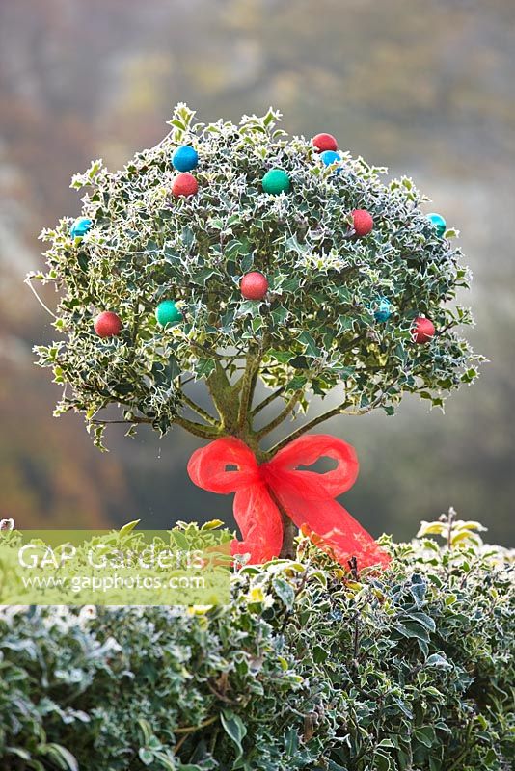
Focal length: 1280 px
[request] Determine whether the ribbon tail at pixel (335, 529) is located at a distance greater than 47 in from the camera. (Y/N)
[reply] Y.
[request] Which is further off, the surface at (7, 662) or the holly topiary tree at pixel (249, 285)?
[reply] The holly topiary tree at pixel (249, 285) is more distant.
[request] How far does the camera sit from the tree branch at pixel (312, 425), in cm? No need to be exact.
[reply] 213 cm from the camera.
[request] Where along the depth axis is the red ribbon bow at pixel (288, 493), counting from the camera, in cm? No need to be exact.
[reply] It's roughly 210 cm from the lens.
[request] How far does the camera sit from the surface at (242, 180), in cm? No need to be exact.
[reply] It's 195 cm away.
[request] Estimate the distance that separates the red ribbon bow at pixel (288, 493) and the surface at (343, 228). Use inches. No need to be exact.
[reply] I'd say 17 in.
